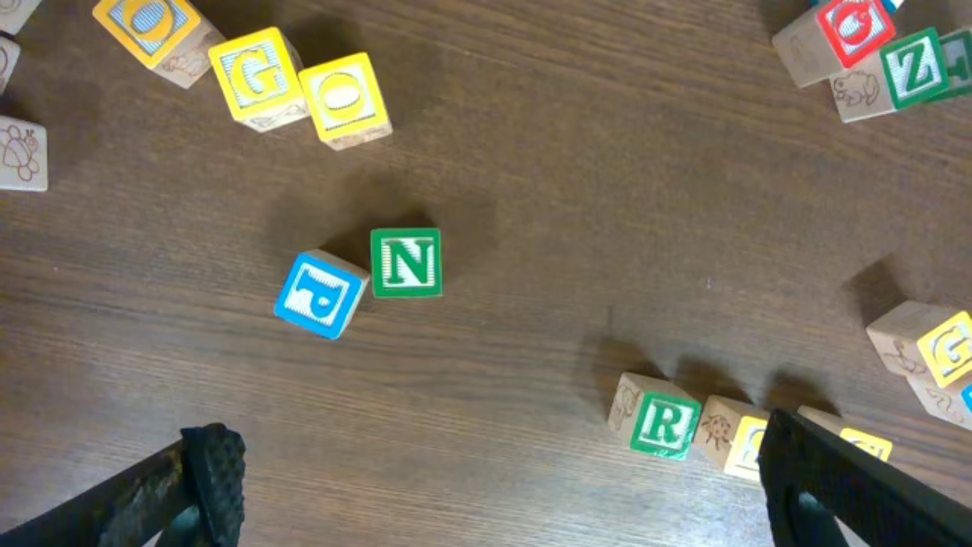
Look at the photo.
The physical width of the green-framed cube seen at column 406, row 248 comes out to 3.0 cm.
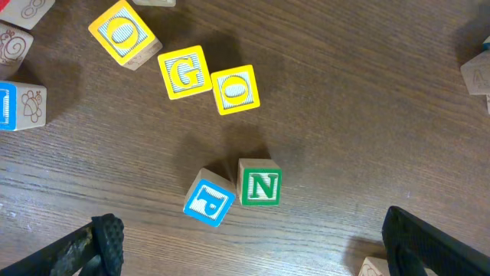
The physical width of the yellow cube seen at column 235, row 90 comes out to 3.0 cm.
